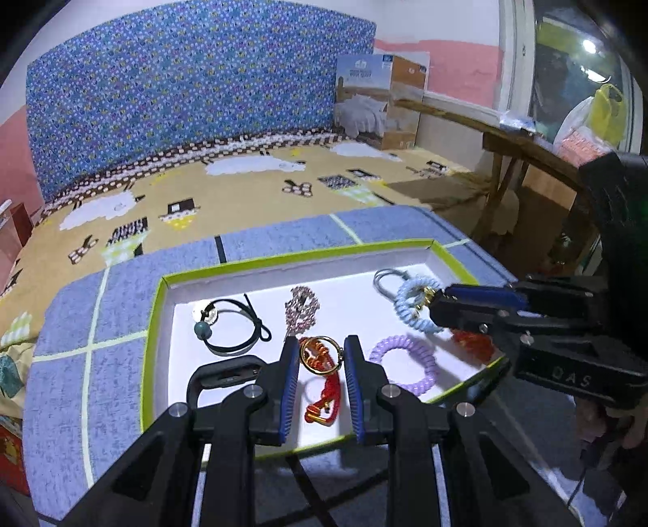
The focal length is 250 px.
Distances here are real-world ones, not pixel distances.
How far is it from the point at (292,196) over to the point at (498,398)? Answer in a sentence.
The actual distance between the point at (292,196) and the point at (498,398) is close to 21.6 inches.
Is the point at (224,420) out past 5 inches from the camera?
no
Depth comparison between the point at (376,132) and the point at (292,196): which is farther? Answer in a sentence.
Of the point at (376,132) and the point at (292,196), the one with the larger depth is the point at (376,132).
